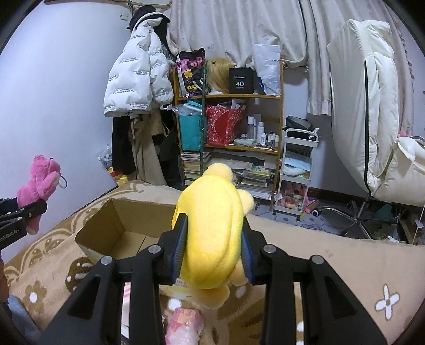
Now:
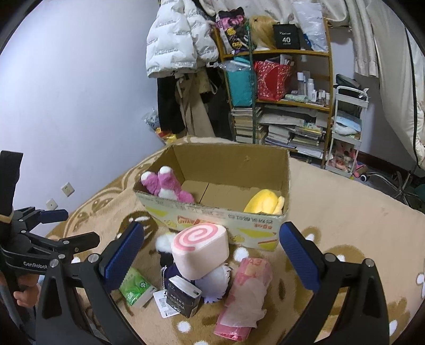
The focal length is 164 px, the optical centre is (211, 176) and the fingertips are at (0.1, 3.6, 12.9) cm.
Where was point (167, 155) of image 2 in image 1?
[107, 207]
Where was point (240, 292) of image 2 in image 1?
[174, 338]
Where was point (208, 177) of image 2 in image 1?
[145, 231]
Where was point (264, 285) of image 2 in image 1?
[196, 332]
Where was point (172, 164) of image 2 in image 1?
[112, 216]
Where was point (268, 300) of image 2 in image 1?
[203, 343]
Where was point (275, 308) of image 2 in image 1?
out of view
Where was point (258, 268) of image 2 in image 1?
[189, 318]
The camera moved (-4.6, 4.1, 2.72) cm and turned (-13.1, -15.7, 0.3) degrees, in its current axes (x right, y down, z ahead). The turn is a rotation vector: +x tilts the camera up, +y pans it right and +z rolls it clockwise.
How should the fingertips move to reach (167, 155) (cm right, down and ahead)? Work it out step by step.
Match in image 1: (107, 207)
Lens distortion: too large to triangulate
Estimated depth ≈ 34.1 cm
Right of the camera ≈ -9.4 cm
Down from the camera ≈ -4.5 cm
From the fingertips = (right, down, depth) - fingertips = (-9.4, -4.5, 34.1) - (0.1, 3.6, 12.9) = (-9.5, -8.1, 21.2) cm
Would the fingertips close on that exact spot? no
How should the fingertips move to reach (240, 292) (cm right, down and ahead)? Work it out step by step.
Match in image 1: (174, 338)
Lens distortion: too large to triangulate
Estimated depth ≈ 18.7 cm
Right of the camera ≈ 4.2 cm
Down from the camera ≈ 16.5 cm
From the fingertips = (right, down, depth) - fingertips = (4.2, 16.5, 18.7) - (0.1, 3.6, 12.9) = (4.1, 12.9, 5.8) cm
Would the fingertips close on that exact spot? no
